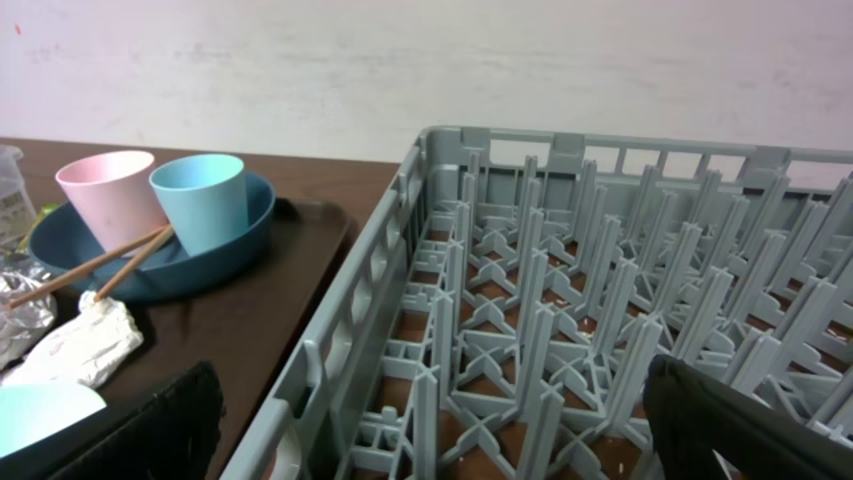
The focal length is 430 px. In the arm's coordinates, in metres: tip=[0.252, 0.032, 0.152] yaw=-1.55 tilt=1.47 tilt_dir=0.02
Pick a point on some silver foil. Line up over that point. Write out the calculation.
Silver foil: pixel (24, 322)
Spot straight below the gripper: below the picture
Error right in the picture ≈ -0.298 m
Error up in the picture ≈ 0.177 m
Picture right, in the arm's axes = (cos(yaw), sin(yaw)) = (cos(-1.55), sin(-1.55)) = (0.021, -1.000)
Picture up, in the arm's axes = (-sin(yaw), cos(yaw)) = (1.000, 0.021)
Move = error right × picture right + error up × picture up = -0.298 × (0.021, -1.000) + 0.177 × (1.000, 0.021) = (0.171, 0.302) m
New position = tip + move = (0.252, 0.032) + (0.171, 0.302) = (0.423, 0.334) m
Distance to move = √(0.171² + 0.302²) = 0.347 m
Lined up already (within 0.02 m)? 0.347 ≥ 0.02, so no
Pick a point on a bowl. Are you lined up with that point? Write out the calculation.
Bowl: pixel (173, 274)
Spot straight below the gripper: below the picture
Error right in the picture ≈ -0.198 m
Error up in the picture ≈ 0.212 m
Picture right, in the arm's axes = (cos(yaw), sin(yaw)) = (cos(-1.55), sin(-1.55)) = (0.021, -1.000)
Picture up, in the arm's axes = (-sin(yaw), cos(yaw)) = (1.000, 0.021)
Move = error right × picture right + error up × picture up = -0.198 × (0.021, -1.000) + 0.212 × (1.000, 0.021) = (0.208, 0.202) m
New position = tip + move = (0.252, 0.032) + (0.208, 0.202) = (0.460, 0.234) m
Distance to move = √(0.208² + 0.202²) = 0.290 m
Lined up (within 0.02 m)? 0.290 ≥ 0.02, so no
